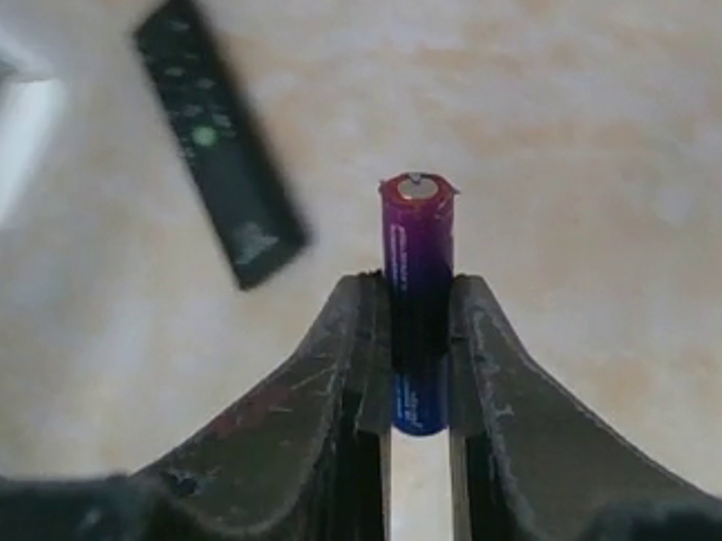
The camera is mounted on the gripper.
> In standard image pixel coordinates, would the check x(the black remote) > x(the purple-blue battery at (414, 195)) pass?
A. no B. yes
A
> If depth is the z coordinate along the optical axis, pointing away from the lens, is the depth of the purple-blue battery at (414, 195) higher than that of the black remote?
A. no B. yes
A
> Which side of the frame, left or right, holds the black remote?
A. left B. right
A
